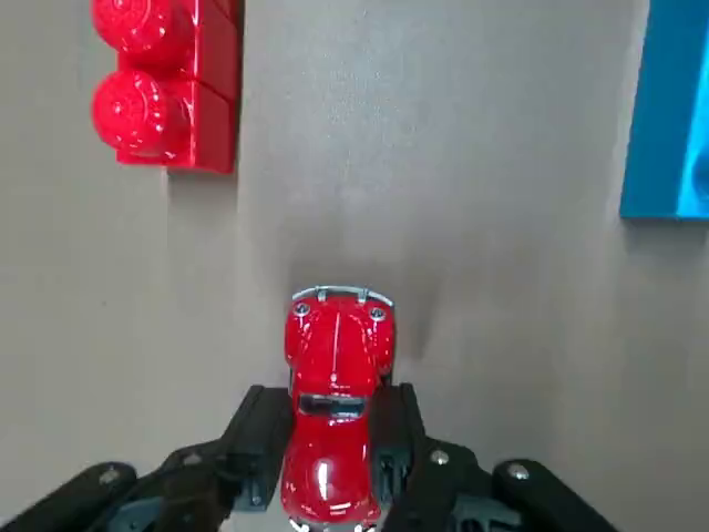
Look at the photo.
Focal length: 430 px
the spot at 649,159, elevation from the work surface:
0.7 inches
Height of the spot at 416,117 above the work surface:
0.0 inches
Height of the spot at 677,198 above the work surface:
1.5 inches
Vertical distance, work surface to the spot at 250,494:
3.7 inches
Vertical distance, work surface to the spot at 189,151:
1.4 inches
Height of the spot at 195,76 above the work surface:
1.4 inches
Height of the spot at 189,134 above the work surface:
1.4 inches
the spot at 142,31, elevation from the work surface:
2.1 inches
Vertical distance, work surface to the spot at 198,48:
1.4 inches
